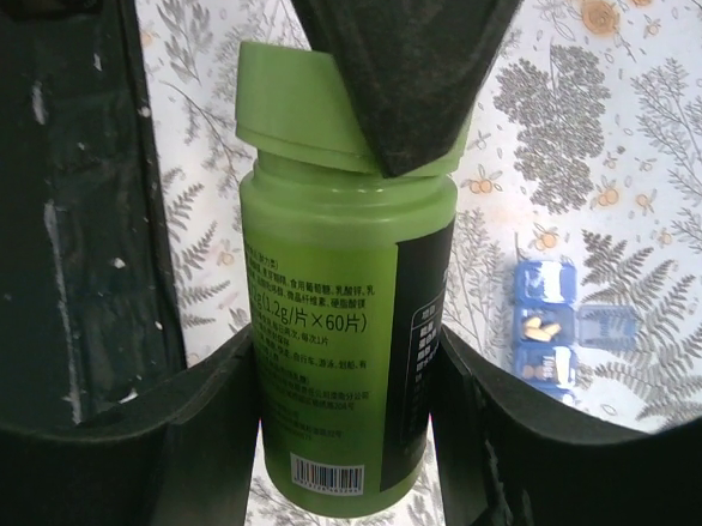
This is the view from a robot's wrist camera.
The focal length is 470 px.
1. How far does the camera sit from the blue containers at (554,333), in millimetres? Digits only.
316
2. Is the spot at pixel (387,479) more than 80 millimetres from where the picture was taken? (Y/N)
Y
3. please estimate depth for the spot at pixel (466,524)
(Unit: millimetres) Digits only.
100
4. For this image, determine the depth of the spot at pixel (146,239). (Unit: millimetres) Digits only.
333
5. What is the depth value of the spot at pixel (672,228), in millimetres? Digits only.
348
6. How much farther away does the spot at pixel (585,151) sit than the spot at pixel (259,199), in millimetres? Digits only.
253
